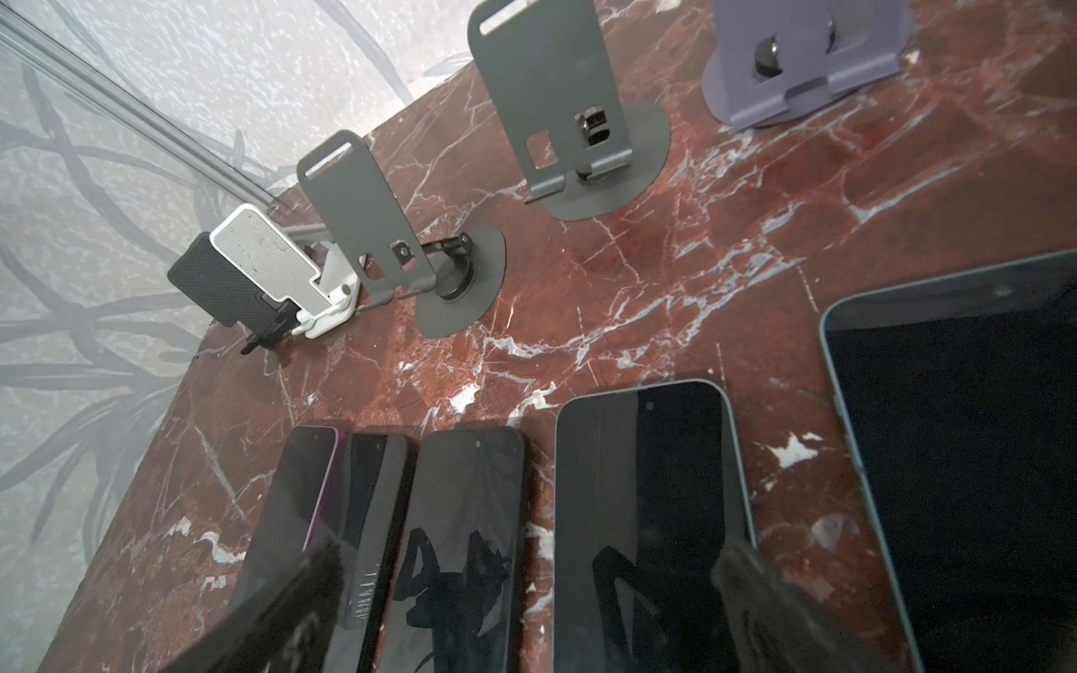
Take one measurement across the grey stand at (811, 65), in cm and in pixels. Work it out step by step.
True size ≈ 9.3 cm
Edges: (706, 65), (898, 65)
Size in pixels = 898 - 706 = 192 px
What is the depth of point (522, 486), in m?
0.17
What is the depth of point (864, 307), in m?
0.12
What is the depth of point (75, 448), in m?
0.50
